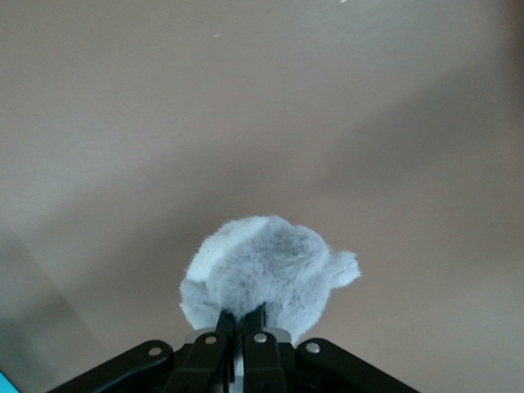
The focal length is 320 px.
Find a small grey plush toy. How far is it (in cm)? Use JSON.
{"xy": [270, 261], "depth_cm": 15.2}
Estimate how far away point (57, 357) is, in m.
0.47
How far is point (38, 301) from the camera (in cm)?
44.0
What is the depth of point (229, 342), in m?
0.12
